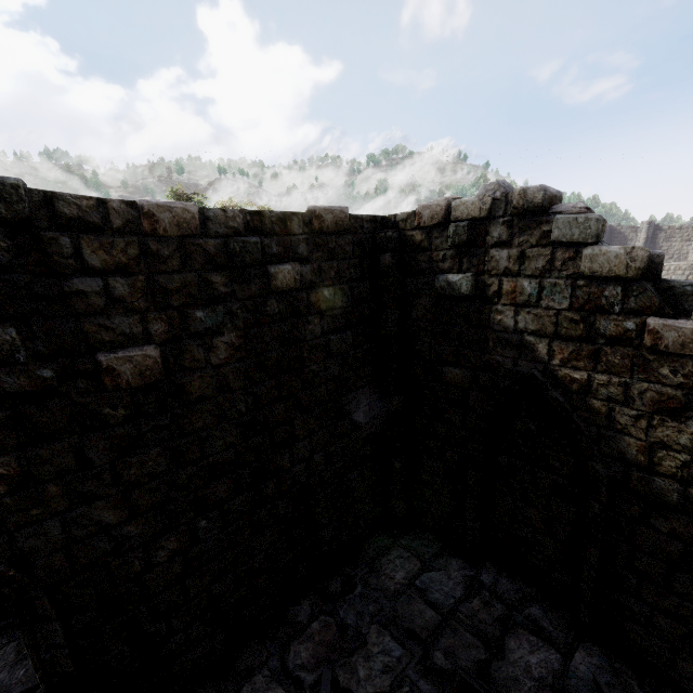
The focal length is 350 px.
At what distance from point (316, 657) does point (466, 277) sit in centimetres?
662

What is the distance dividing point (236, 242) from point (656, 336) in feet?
17.6

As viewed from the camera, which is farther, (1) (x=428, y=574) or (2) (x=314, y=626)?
(1) (x=428, y=574)

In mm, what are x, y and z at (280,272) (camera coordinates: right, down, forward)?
(-953, -1080, 5043)

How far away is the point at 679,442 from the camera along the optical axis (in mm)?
4371

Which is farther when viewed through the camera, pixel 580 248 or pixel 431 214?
pixel 431 214

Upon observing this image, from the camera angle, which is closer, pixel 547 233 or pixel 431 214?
pixel 547 233

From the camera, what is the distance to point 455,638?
5.72 metres

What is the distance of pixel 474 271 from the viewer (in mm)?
5770

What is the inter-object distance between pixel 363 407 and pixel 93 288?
488 cm

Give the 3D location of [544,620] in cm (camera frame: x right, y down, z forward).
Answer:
(336, 467, 589)

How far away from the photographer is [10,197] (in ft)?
9.63

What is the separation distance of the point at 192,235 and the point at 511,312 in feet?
15.4

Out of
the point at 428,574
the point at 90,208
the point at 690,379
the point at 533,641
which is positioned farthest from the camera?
the point at 428,574

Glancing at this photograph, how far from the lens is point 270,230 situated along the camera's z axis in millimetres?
4875

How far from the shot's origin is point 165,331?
13.4ft

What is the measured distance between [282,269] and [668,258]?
54.0 metres

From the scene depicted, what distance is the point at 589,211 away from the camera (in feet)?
15.2

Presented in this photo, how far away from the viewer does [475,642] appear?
564cm

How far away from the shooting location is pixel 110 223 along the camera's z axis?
11.6ft

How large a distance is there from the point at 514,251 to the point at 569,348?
1.63m

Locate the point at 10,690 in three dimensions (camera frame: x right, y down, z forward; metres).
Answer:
(-4.98, 5.09, 5.13)

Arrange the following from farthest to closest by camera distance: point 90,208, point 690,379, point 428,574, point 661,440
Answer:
point 428,574, point 661,440, point 690,379, point 90,208
